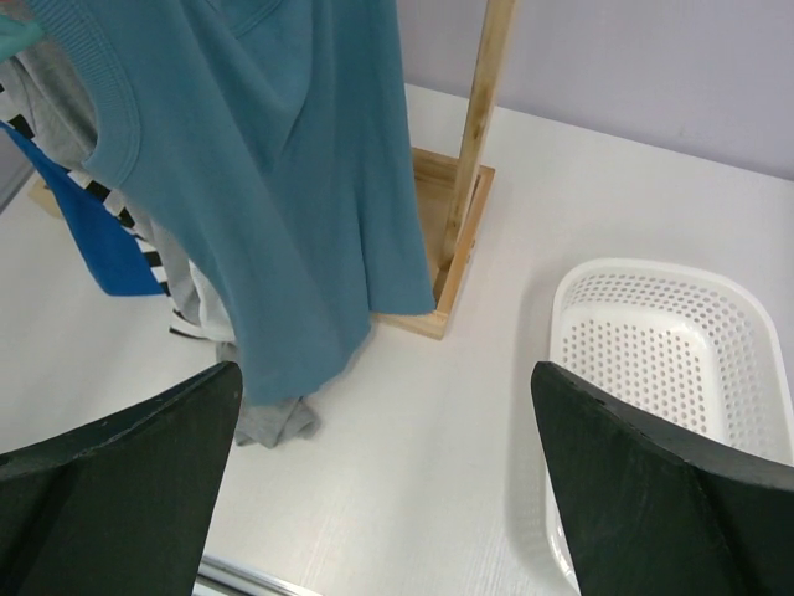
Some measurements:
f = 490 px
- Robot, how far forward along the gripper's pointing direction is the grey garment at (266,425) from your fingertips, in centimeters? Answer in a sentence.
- The grey garment at (266,425) is 16.2 centimetres ahead.
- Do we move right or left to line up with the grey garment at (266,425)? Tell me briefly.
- Easy: left.
